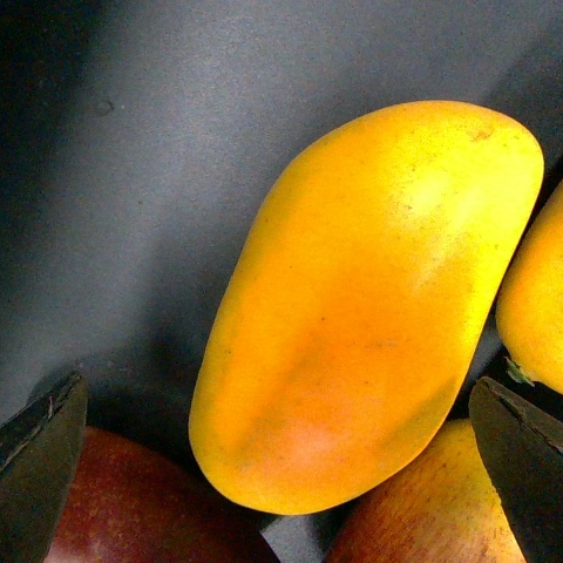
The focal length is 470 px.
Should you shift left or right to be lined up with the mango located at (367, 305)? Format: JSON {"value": "right"}
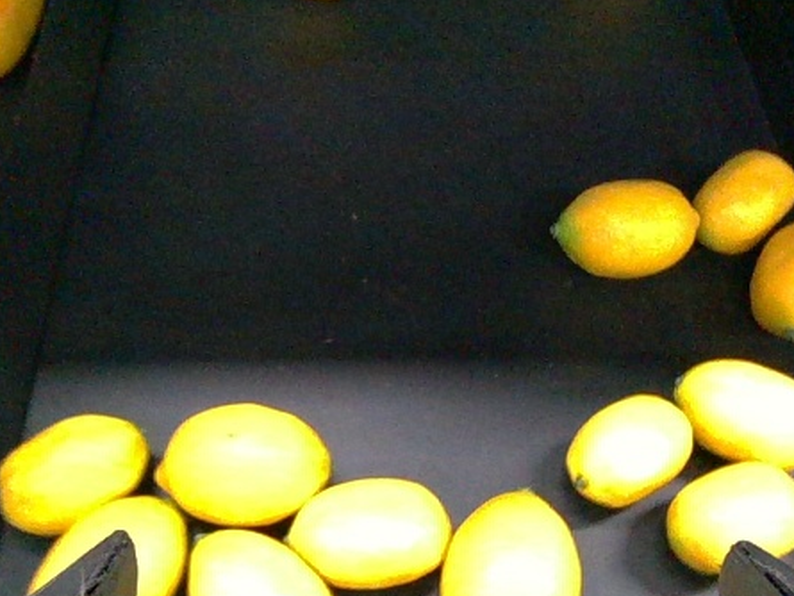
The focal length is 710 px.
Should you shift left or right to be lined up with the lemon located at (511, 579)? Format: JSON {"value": "right"}
